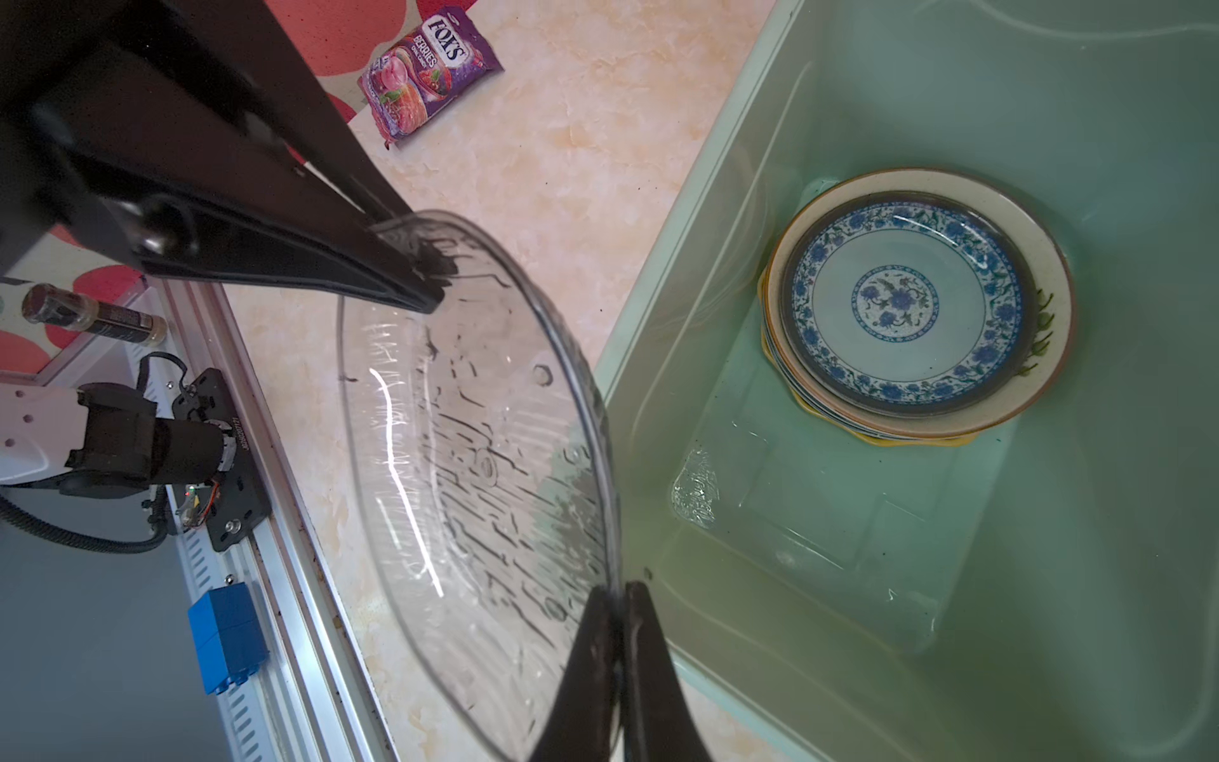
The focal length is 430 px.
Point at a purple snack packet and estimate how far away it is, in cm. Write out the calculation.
Position in the image: (442, 56)
Opposite edges: (372, 109), (478, 33)
Size in pixels = √((478 - 372)² + (109 - 33)²) = 130 px
Real size ≈ 15.6 cm
Depth = focal length · real size / size in pixels = 430 · 15.6 / 130 = 51.6 cm
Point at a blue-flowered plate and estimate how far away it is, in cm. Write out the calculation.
Position in the image: (908, 292)
Opposite edges: (904, 416), (912, 191)
Size in pixels = √((912 - 904)² + (416 - 191)²) = 225 px
Real size ≈ 15.0 cm
Depth = focal length · real size / size in pixels = 430 · 15.0 / 225 = 28.7 cm
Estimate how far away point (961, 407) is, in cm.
26.2
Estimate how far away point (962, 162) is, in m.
0.31
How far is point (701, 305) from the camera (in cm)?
24.9
